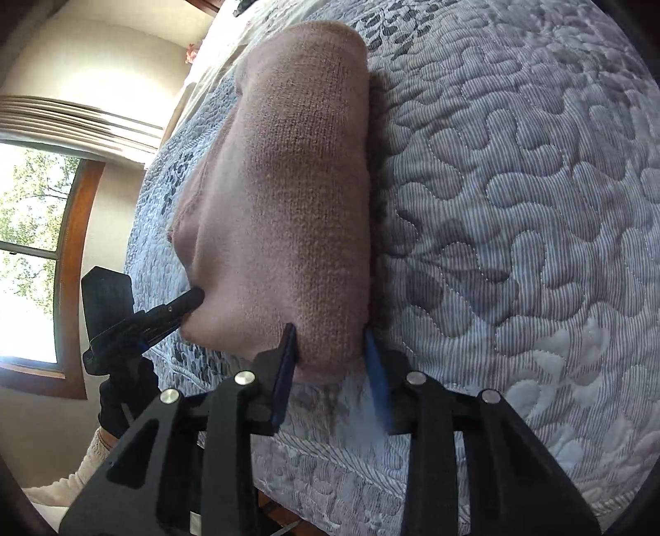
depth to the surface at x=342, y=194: 4.3 inches
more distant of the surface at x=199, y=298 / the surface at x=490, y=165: the surface at x=199, y=298
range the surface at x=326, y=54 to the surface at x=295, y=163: 3.4 inches
